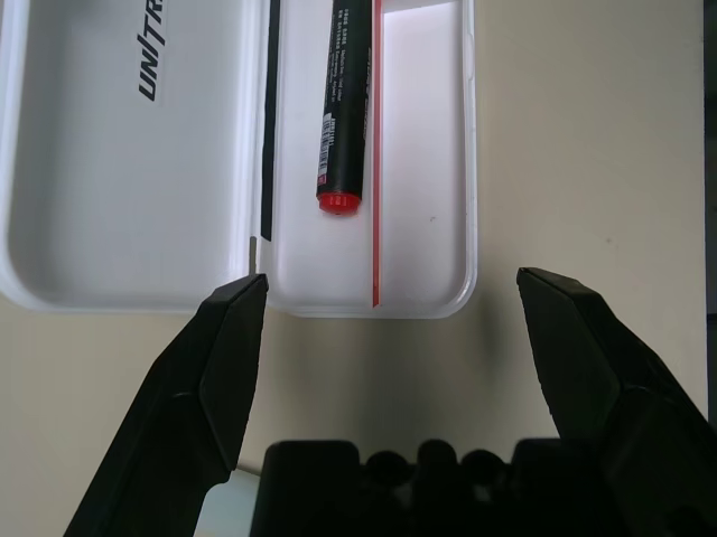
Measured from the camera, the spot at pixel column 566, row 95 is 17.1 centimetres away.
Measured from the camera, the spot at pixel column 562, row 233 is 16.3 centimetres away.
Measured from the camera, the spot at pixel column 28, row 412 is 20.7 centimetres away.
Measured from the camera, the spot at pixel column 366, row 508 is 5.5 centimetres away.
